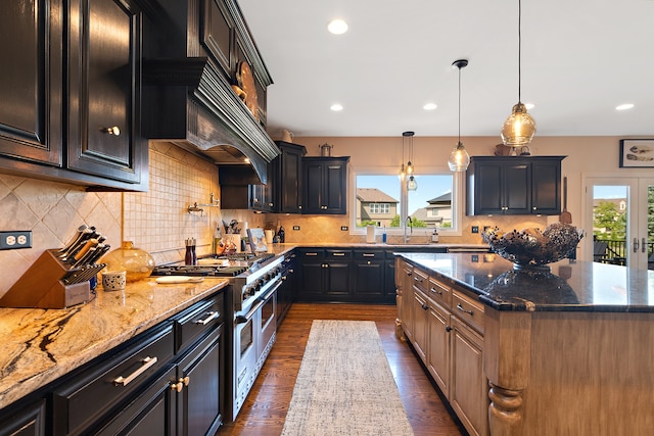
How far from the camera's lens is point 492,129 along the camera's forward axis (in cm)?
515

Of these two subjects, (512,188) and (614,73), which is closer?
(614,73)

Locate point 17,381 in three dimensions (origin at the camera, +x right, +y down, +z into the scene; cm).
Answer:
(-62, 33, 63)

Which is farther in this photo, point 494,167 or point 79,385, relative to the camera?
point 494,167

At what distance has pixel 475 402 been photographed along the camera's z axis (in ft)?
5.17

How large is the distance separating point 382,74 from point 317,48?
2.67ft

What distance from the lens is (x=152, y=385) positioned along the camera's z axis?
1.13 meters

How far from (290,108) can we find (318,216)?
2.00 metres

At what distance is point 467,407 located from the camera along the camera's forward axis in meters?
1.68

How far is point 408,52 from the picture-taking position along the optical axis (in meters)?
2.90

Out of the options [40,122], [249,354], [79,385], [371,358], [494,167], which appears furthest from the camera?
[494,167]

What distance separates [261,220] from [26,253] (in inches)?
158

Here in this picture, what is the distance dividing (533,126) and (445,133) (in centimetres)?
325

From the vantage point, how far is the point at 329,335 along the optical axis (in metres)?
3.44

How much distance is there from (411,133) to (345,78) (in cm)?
232

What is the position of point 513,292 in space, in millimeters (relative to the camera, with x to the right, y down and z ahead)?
(866, 346, 1472)

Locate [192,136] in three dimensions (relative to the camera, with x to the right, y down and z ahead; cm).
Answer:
(-71, -43, 167)

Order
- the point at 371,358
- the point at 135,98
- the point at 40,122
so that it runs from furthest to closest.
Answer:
the point at 371,358 > the point at 135,98 > the point at 40,122

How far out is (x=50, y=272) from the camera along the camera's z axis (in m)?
1.18

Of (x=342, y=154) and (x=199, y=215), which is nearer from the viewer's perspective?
(x=199, y=215)

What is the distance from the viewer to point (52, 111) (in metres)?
1.05

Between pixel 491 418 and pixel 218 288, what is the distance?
1412mm

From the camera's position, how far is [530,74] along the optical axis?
129 inches
